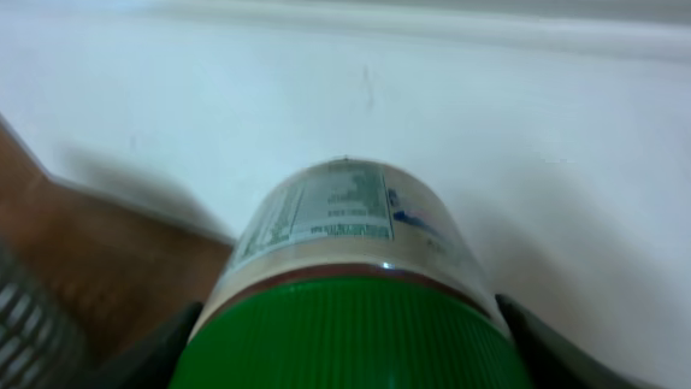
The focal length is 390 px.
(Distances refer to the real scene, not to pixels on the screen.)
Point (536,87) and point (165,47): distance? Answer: 34.0 cm
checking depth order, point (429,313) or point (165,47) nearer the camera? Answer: Pretty sure it's point (429,313).
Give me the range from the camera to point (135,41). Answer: Approximately 39.9 cm.
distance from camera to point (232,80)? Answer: About 37.2 cm from the camera.
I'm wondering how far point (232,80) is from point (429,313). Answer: About 35.5 cm.
